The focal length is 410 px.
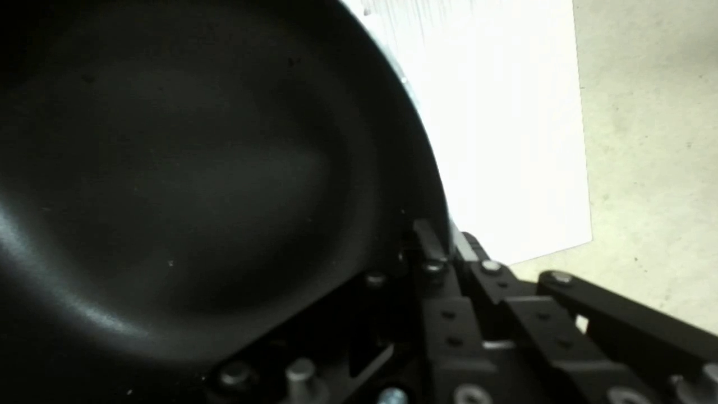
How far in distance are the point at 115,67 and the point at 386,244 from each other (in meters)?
0.14

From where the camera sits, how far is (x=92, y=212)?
20.7 centimetres

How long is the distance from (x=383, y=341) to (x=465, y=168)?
0.15 metres

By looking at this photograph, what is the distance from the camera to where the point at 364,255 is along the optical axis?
0.19 metres

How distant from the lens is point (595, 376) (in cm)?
7.8

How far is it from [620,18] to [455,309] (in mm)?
1338

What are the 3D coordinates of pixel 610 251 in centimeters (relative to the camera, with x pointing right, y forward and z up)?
(84.2, 138.5, -16.3)

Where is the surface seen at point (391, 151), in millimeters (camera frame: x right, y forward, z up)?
(13, 170, 21)

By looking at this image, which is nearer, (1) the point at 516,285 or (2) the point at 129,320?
(1) the point at 516,285

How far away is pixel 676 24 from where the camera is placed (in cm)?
113.8

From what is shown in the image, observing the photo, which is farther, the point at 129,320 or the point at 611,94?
the point at 611,94

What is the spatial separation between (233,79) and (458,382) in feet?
0.52

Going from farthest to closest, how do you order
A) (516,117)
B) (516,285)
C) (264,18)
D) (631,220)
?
(631,220), (516,117), (264,18), (516,285)

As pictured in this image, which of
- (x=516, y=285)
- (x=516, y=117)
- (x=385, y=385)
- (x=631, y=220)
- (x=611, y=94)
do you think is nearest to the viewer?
(x=385, y=385)

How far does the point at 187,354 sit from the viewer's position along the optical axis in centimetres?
20.6

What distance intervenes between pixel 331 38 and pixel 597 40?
4.106ft

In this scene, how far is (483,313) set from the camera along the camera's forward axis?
11.7 centimetres

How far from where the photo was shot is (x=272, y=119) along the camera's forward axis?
0.19m

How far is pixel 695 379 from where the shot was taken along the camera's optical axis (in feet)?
0.30

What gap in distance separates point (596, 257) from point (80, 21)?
154.4 centimetres

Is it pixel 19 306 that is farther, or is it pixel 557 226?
pixel 557 226

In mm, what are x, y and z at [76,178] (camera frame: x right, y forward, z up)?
(-139, 202, 12)

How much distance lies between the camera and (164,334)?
209 millimetres
